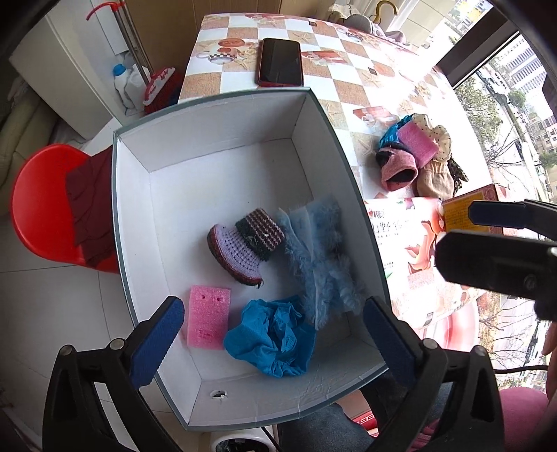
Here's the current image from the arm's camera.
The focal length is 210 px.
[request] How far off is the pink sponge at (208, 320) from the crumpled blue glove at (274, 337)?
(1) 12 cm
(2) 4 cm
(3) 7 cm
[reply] (3) 7 cm
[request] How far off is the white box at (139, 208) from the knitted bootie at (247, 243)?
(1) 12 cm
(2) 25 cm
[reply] (1) 12 cm
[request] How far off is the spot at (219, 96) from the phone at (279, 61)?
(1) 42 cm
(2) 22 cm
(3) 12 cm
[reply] (2) 22 cm
